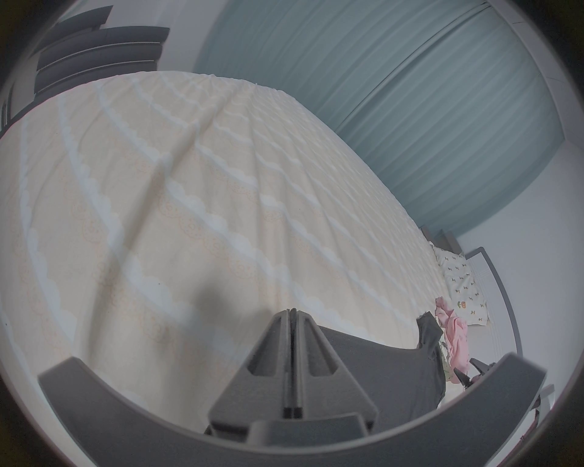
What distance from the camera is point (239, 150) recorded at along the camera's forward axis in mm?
218

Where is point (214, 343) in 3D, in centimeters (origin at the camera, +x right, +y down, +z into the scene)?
(-5.4, 7.7, 9.1)

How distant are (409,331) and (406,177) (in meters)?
1.407

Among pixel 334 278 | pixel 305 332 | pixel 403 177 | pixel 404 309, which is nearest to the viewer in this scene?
pixel 305 332

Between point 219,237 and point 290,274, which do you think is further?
point 290,274

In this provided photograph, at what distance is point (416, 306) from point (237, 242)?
45.9 centimetres

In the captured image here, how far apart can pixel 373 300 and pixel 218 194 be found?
265mm

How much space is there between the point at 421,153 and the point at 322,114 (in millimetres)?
907

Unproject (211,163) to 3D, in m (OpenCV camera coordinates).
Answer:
(-0.098, -0.087, 0.173)

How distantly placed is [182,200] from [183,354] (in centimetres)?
12.6

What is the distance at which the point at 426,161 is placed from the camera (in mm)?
1025

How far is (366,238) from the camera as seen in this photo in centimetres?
31.2

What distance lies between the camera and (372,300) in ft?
0.728

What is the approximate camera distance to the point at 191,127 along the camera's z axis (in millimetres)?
183

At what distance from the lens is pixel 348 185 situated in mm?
425

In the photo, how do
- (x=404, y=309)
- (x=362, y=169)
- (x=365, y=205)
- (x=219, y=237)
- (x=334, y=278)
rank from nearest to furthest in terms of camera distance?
(x=219, y=237) < (x=334, y=278) < (x=404, y=309) < (x=365, y=205) < (x=362, y=169)

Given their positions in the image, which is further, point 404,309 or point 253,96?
point 253,96

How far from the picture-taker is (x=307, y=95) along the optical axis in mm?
1066

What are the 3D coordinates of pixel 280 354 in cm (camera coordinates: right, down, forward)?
(-0.4, 5.1, 5.7)

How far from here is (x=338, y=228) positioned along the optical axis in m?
0.263

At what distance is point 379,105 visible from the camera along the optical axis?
36.63 inches

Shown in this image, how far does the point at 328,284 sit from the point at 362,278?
0.085 meters

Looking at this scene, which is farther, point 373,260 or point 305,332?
point 373,260
